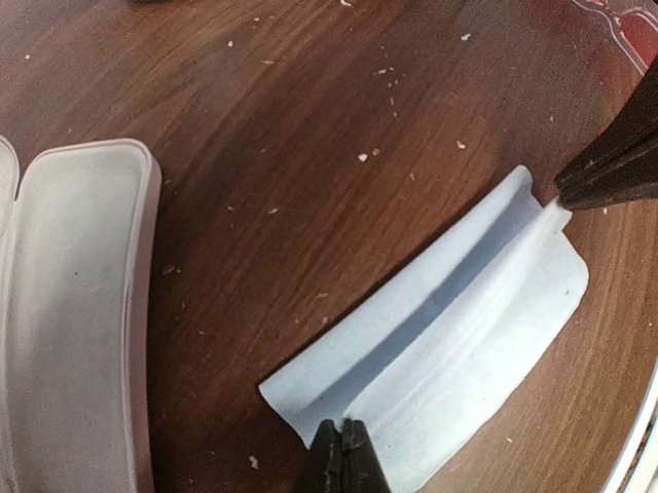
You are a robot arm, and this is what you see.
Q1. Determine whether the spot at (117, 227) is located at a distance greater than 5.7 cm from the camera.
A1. yes

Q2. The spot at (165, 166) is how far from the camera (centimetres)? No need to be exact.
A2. 13 cm

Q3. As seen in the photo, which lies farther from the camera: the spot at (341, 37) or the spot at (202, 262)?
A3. the spot at (341, 37)

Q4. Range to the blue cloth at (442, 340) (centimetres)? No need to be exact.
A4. 12 cm

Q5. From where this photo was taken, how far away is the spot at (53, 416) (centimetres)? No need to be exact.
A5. 10 cm

